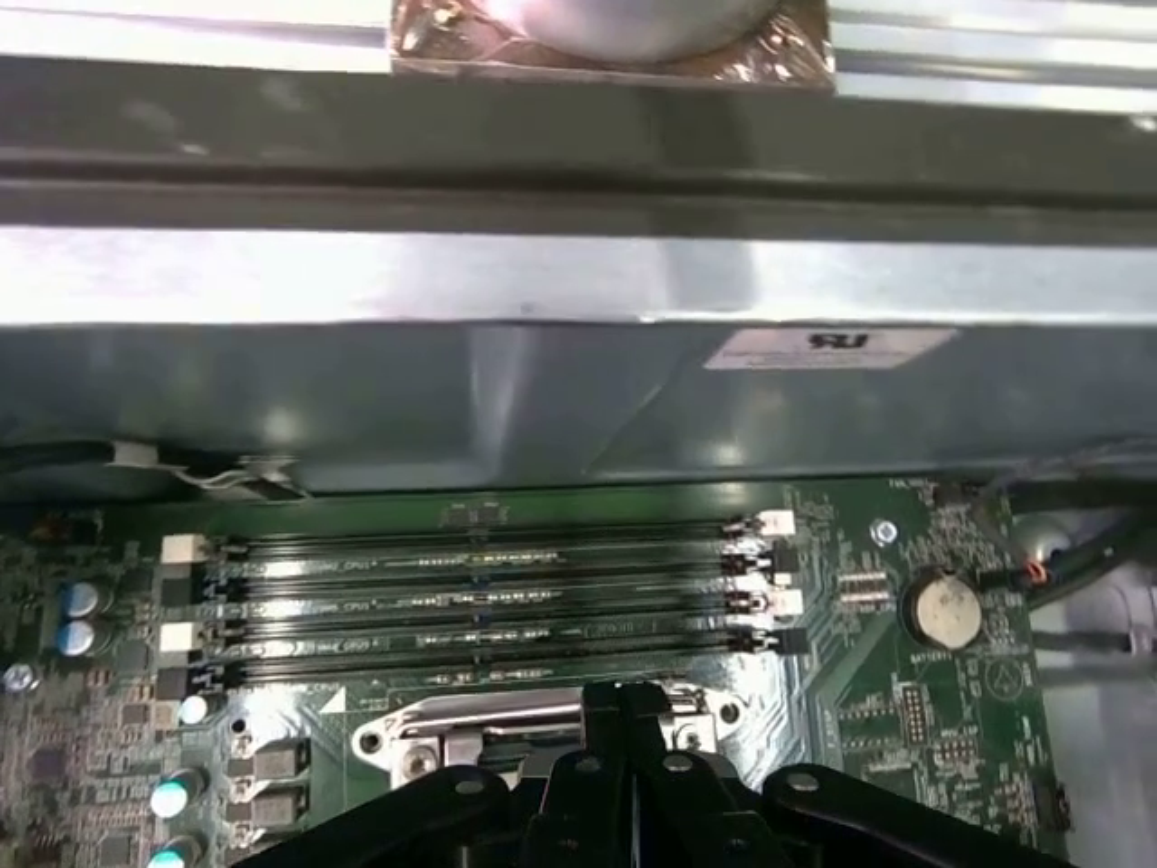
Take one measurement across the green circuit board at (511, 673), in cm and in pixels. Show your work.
Real size: about 26.8 cm
Opposite edges: (39, 681), (1035, 666)
Size in the image = sqrt((1035 - 39)^2 + (681 - 666)^2) = 996 px
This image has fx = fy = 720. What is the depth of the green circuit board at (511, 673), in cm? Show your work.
Distance = focal length * real size / size in the image = 720 * 26.8 / 996 = 19.4 cm
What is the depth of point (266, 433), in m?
0.136
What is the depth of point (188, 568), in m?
0.164
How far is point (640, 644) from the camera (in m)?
0.193
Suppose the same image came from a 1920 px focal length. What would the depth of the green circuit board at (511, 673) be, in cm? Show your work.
Distance = focal length * real size / size in the image = 1920 * 26.8 / 996 = 51.7 cm
